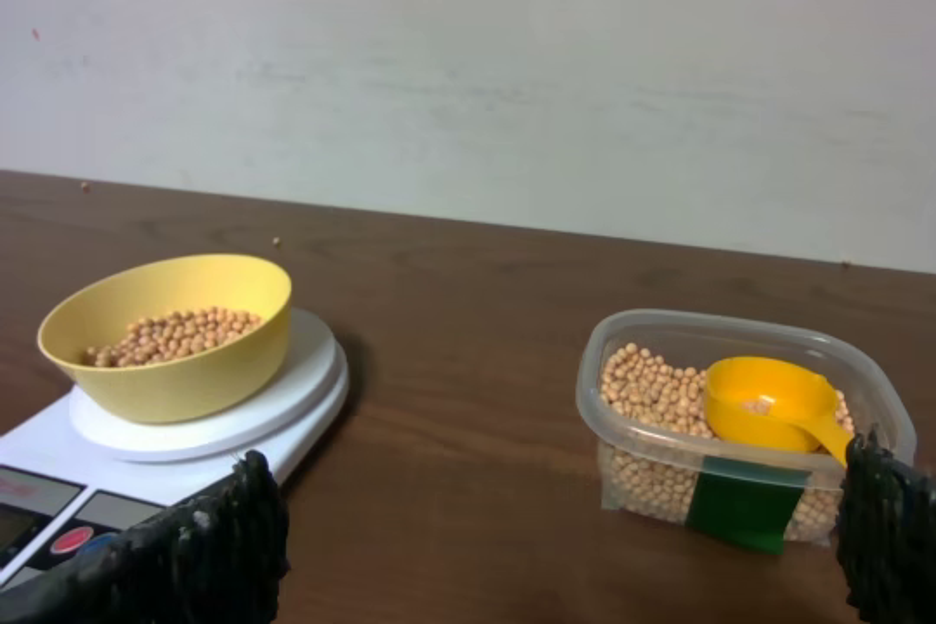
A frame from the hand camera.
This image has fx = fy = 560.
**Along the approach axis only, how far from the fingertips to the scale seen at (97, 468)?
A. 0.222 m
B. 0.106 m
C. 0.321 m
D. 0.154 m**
D. 0.154 m

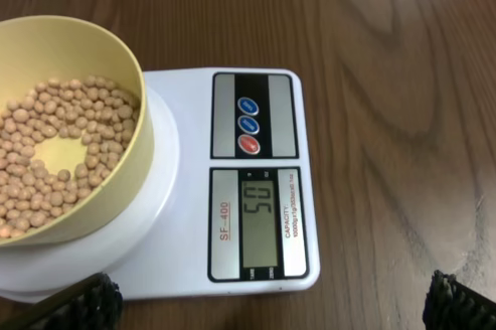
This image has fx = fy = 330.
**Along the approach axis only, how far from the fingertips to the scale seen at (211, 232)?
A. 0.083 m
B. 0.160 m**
A. 0.083 m

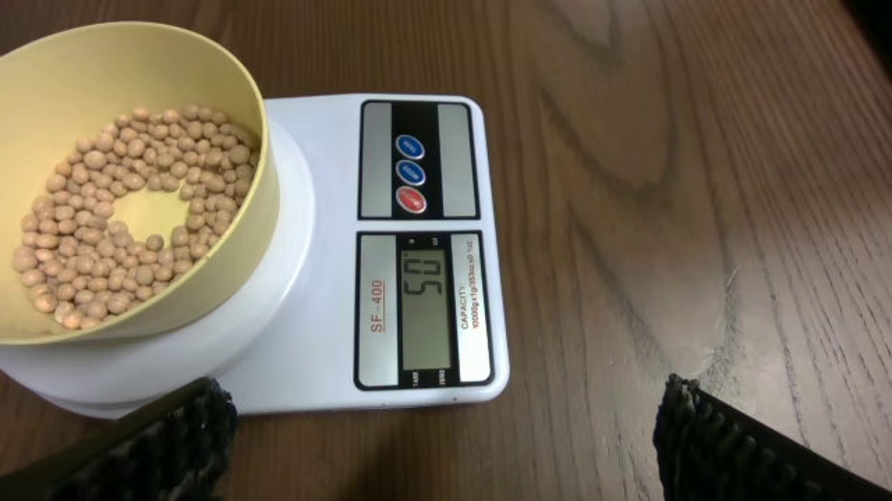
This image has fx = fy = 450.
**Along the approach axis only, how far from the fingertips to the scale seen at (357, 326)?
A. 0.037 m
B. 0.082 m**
B. 0.082 m

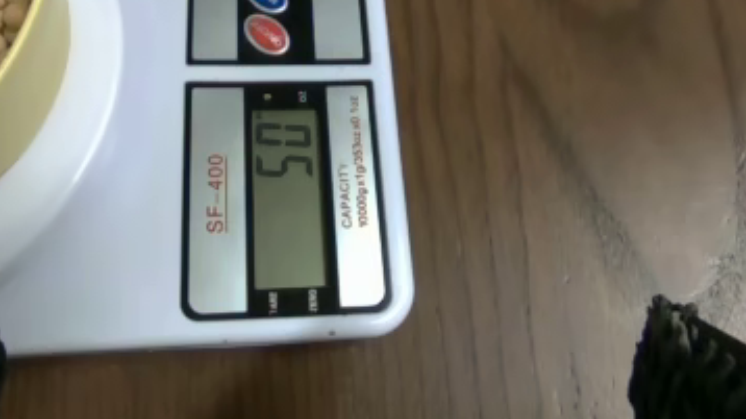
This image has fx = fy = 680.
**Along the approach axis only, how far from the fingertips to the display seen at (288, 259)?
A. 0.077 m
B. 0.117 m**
A. 0.077 m

